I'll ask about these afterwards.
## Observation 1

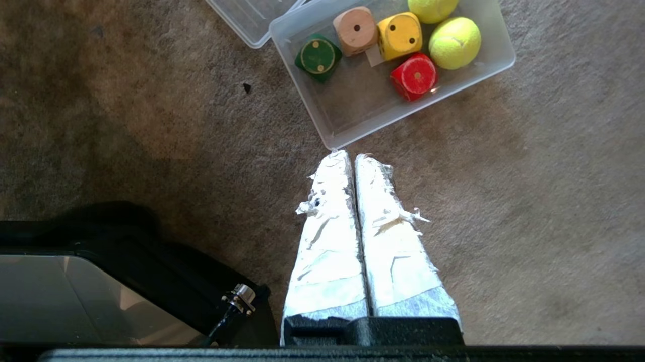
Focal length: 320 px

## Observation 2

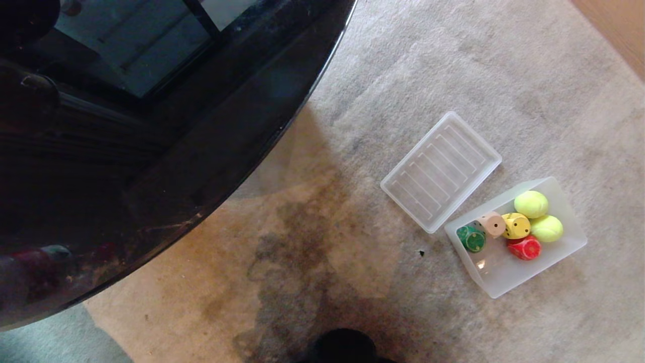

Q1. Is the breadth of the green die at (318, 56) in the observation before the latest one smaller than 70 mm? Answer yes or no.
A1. Yes

